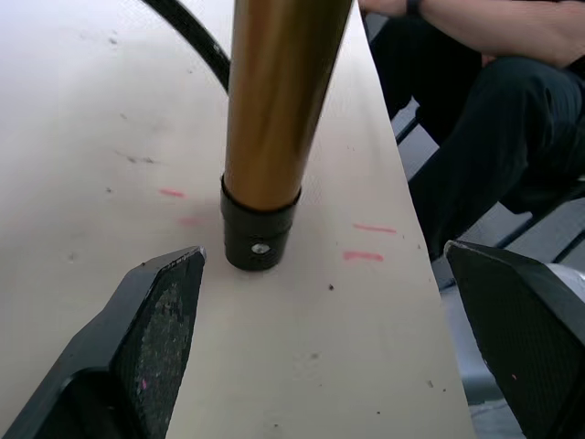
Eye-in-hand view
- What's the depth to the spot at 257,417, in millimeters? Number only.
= 105
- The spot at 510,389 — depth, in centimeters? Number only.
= 7.5
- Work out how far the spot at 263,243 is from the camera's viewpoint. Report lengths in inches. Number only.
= 5.1
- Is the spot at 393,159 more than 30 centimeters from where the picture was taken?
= No
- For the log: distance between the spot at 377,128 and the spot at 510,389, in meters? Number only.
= 0.196
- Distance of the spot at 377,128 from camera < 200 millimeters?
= No
